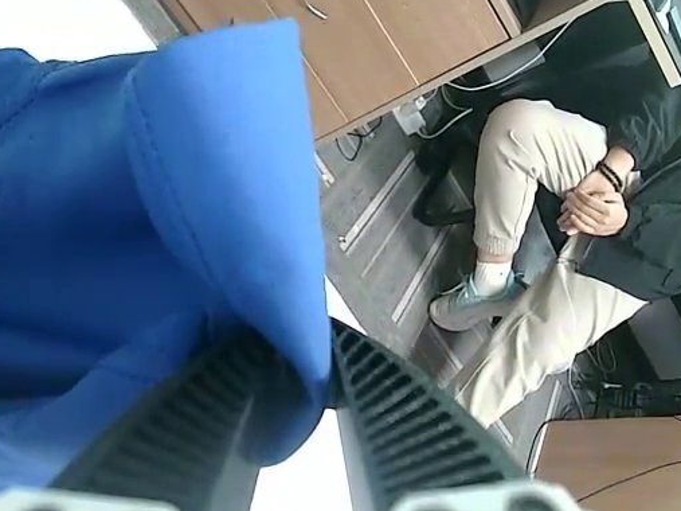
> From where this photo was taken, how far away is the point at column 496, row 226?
1.39 m
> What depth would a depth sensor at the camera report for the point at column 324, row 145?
1.48 m
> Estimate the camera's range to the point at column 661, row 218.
1.28 m
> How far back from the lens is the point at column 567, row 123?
1.33 m
